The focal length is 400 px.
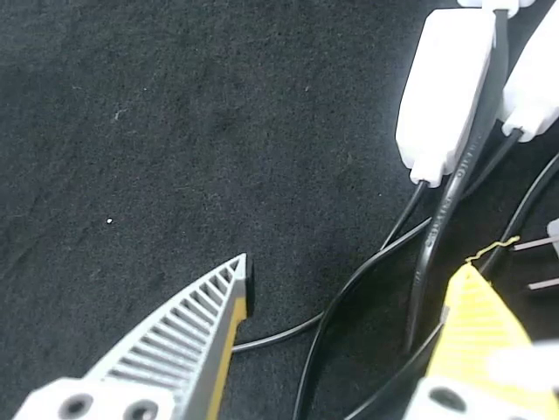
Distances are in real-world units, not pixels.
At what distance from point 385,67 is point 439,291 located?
0.090 meters

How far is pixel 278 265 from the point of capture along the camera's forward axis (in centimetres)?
15.5

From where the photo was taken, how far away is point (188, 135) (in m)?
0.178

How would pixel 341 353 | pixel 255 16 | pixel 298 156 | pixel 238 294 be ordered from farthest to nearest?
1. pixel 255 16
2. pixel 298 156
3. pixel 341 353
4. pixel 238 294

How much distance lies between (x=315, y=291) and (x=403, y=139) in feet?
0.207

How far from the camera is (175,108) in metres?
0.184

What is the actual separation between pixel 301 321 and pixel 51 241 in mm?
121

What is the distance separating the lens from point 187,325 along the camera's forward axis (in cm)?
9.6

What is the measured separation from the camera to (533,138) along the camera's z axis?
142mm

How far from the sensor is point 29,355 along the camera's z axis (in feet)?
0.572

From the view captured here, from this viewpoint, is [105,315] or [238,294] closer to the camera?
[238,294]

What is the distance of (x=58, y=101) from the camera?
0.202 metres

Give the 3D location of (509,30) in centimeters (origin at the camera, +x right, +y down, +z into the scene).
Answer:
(9.2, -6.7, 15.3)

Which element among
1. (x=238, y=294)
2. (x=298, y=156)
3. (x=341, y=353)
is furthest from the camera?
(x=298, y=156)

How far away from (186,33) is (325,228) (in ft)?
0.381

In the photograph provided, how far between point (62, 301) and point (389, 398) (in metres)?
0.140

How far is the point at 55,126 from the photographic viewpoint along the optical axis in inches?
7.85

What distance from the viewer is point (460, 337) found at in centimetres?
10.0

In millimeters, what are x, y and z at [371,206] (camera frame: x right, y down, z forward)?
(39, 0, 151)

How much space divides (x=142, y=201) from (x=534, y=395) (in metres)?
0.152

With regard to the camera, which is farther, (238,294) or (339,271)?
(339,271)

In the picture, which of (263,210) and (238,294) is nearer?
(238,294)

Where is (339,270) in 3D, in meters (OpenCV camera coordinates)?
(0.026, 0.025, 0.149)
